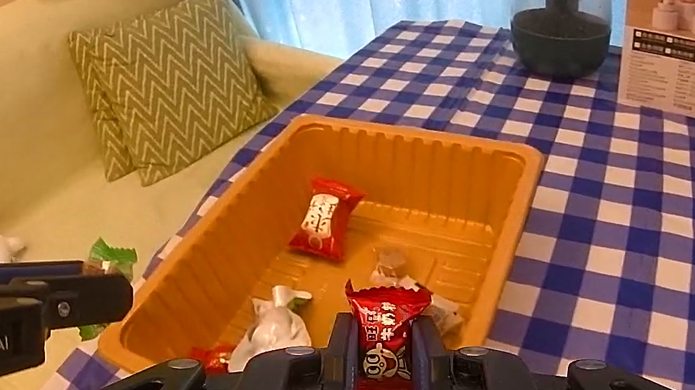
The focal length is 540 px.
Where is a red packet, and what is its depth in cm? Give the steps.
Pixel: (323, 217)
Edges: (314, 256), (339, 181)
Size in the image = √((339 - 314)² + (256 - 181)²) = 79 px
Physical size ≈ 6.4 cm
Depth = focal length · physical size / size in the image = 540 · 6.4 / 79 = 43.7 cm
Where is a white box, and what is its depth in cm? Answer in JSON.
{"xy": [681, 24], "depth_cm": 47.8}
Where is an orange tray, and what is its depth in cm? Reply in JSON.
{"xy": [518, 206], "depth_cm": 34.8}
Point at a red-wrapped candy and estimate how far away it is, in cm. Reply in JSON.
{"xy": [385, 335], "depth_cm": 13.3}
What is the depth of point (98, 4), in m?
1.102
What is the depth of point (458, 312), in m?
0.358
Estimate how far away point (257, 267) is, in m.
0.402
